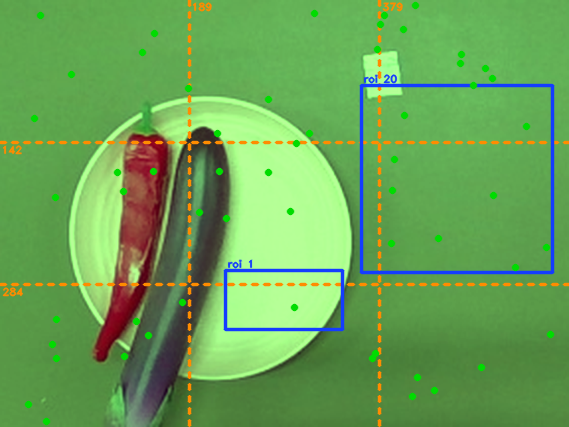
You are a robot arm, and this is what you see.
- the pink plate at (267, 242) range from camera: 55.6 centimetres
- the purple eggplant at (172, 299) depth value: 51.1 centimetres
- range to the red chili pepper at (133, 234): 54.6 centimetres
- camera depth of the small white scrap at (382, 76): 54.6 centimetres
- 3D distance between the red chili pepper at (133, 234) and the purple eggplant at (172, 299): 6.3 centimetres
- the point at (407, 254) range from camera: 54.8 centimetres
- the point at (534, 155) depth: 53.1 centimetres
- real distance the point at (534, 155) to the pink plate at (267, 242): 20.0 centimetres
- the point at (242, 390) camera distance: 57.1 centimetres
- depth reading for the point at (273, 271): 55.6 centimetres
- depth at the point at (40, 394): 59.5 centimetres
